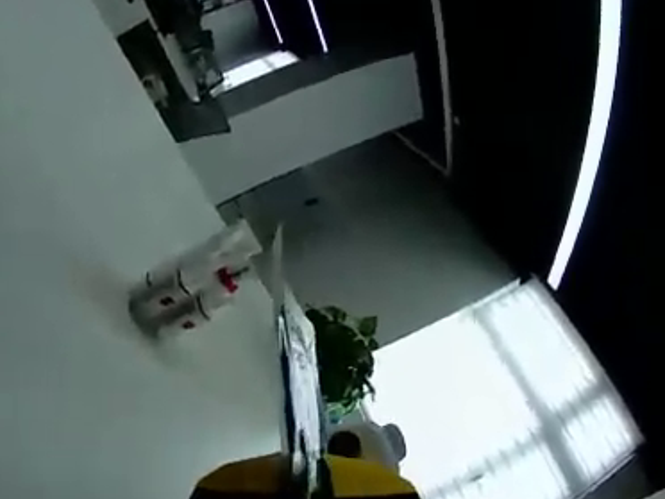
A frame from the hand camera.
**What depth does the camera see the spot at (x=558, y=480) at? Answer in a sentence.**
Seen from the camera, the spot at (x=558, y=480) lies at a depth of 1.89 m.

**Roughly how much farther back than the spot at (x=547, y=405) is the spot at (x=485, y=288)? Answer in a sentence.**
The spot at (x=485, y=288) sits deeper in the scene than the spot at (x=547, y=405), by 0.75 m.

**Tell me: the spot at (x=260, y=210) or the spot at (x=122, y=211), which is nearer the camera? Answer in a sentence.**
Of the two, the spot at (x=260, y=210) and the spot at (x=122, y=211), the one nearest the camera is the spot at (x=122, y=211).

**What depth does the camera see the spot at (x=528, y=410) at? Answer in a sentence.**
From the lens, the spot at (x=528, y=410) is about 2.28 m away.

